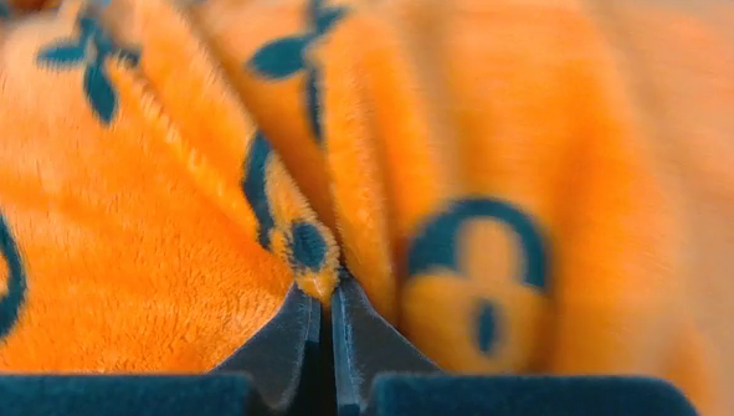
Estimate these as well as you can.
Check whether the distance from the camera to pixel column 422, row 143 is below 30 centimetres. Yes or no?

yes

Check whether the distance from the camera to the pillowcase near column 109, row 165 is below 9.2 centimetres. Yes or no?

no

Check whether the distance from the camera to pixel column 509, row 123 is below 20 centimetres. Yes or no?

yes

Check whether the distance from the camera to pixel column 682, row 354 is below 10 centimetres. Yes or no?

no

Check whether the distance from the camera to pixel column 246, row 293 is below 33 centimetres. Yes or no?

yes

